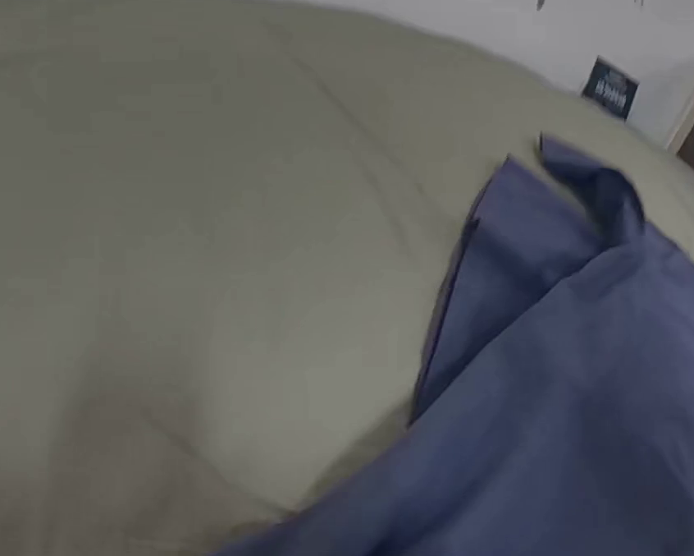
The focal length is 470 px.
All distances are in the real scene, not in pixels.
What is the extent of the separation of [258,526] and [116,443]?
0.184 ft

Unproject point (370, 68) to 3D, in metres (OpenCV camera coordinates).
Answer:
(0.039, -0.243, 0.524)

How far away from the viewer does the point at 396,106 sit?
0.442 m

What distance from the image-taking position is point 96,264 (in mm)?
188

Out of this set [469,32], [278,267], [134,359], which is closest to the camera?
[134,359]

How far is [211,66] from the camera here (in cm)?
40.0

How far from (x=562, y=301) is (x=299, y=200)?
0.165 metres

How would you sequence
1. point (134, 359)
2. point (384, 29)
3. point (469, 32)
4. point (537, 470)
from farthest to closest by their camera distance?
point (469, 32) → point (384, 29) → point (537, 470) → point (134, 359)

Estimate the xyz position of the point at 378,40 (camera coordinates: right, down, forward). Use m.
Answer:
(0.068, -0.360, 0.673)

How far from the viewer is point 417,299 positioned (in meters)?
0.238

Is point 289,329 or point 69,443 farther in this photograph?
point 289,329

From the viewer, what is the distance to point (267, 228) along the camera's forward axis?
9.46 inches

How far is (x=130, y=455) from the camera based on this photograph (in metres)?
0.132

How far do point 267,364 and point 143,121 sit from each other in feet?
0.695

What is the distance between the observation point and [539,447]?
0.188m

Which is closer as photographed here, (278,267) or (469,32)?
(278,267)

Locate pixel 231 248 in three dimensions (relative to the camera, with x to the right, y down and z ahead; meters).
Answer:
(-0.054, -0.015, 0.221)

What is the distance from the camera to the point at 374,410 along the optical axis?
0.590 ft

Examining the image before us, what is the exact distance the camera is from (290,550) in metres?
0.118

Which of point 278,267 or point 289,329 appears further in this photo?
point 278,267

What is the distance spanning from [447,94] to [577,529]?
490 millimetres

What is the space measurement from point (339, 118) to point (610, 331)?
25.0cm

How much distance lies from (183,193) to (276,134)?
105 mm
